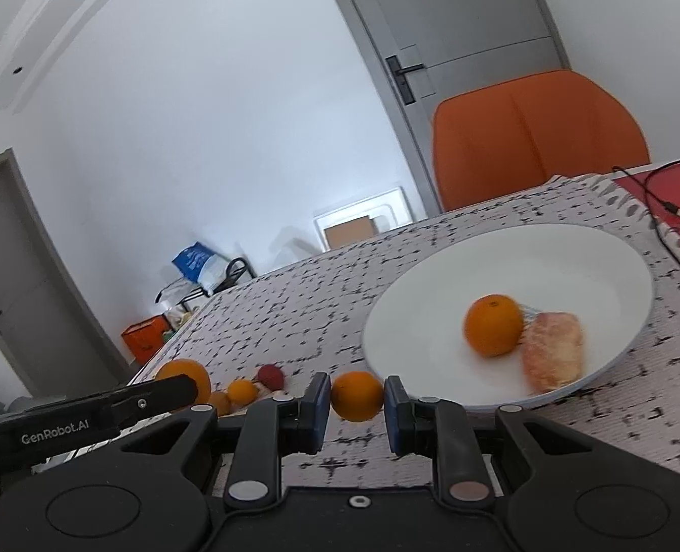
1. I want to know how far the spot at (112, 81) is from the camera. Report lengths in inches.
67.2 in
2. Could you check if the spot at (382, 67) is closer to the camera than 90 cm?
no
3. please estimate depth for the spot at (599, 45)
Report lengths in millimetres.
908 mm
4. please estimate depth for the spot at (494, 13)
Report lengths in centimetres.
123.4 cm
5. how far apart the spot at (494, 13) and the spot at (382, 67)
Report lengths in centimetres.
57.3 cm
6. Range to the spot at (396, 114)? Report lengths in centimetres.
155.1 cm
